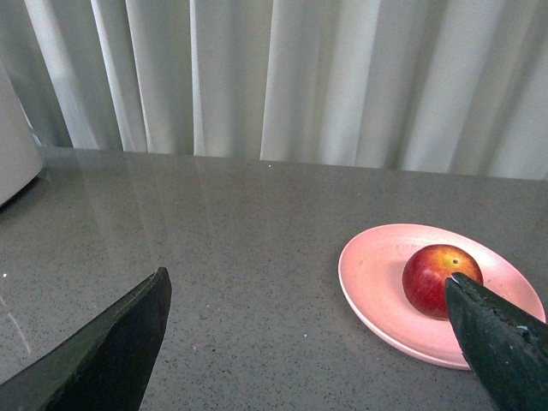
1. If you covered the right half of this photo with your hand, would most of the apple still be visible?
no
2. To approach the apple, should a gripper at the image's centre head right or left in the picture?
right
